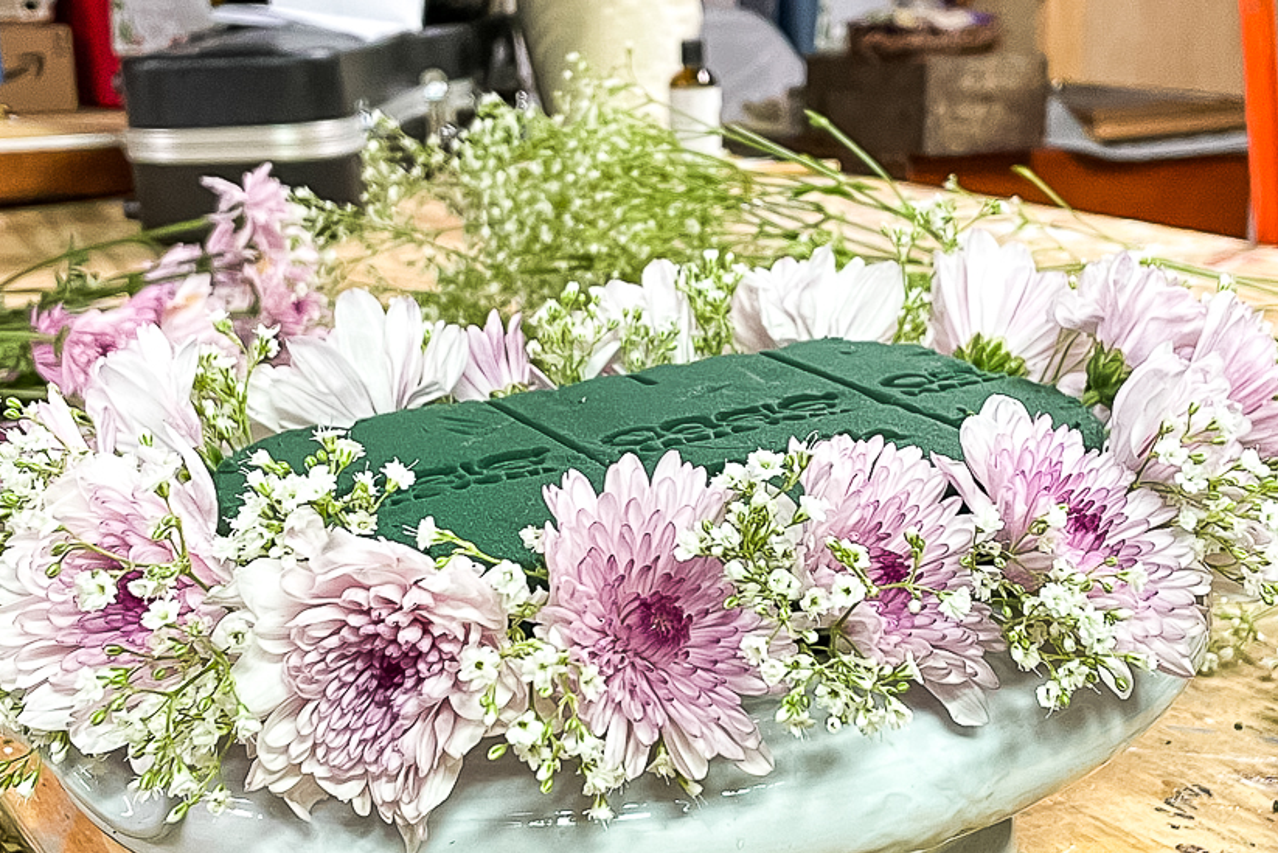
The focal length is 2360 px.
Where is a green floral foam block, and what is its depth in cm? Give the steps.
Pixel: (657, 420)
Edge pixels: (216, 488), (1073, 401)
Size in pixels = sqrt((1073 - 216)^2 + (488 - 401)^2) = 861 px
Physical size ≈ 21.9 cm
Depth = focal length * physical size / size in pixels = 2360 * 21.9 / 861 = 60.0 cm
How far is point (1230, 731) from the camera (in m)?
0.690
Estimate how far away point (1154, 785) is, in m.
0.665
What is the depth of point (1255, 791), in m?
0.661
